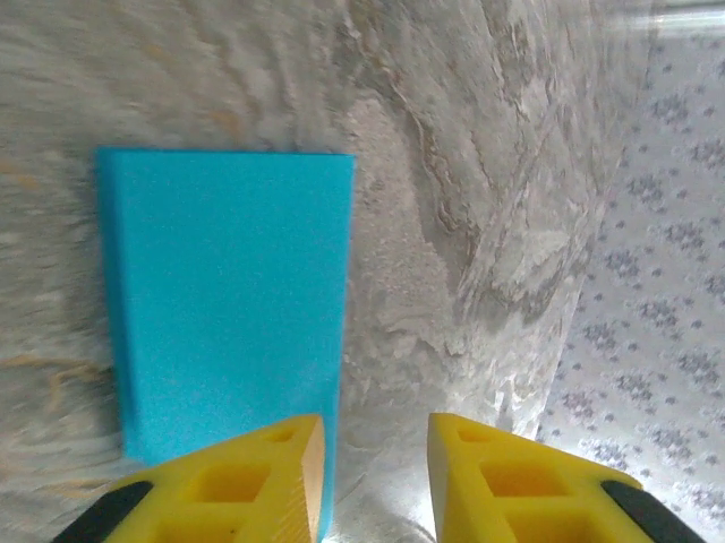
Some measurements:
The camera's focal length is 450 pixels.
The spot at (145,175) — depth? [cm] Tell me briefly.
About 11.8 cm from the camera.

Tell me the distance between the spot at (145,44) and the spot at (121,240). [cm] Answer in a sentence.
The distance is about 5.3 cm.

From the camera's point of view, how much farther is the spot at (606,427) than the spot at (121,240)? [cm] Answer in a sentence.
It's 56.0 cm farther away.

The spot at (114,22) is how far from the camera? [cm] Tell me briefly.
Around 11.1 cm.

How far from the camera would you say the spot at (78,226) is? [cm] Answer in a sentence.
It's about 11.8 cm away.

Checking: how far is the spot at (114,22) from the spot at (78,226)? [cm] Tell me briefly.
Straight line: 5.3 cm.

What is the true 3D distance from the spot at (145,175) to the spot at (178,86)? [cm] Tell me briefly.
Best guess: 3.0 cm.

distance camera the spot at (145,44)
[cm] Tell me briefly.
Approximately 11.8 cm.

